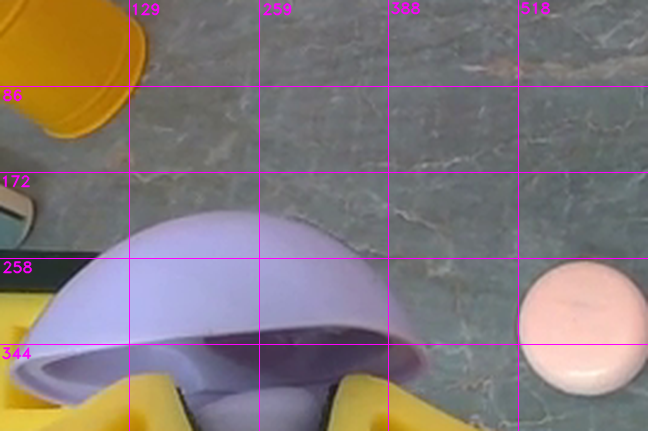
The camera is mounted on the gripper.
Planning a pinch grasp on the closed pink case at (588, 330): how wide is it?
48 millimetres
